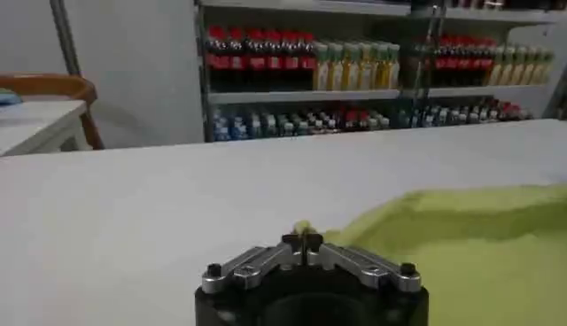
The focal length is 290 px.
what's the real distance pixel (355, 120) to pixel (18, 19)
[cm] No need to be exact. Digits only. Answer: 167
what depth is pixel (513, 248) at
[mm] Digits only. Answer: 284
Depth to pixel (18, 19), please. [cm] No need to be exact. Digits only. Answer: 138
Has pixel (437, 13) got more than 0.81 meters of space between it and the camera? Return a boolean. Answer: True
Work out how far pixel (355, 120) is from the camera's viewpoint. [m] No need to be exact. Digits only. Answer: 1.42
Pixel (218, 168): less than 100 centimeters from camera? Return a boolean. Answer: True
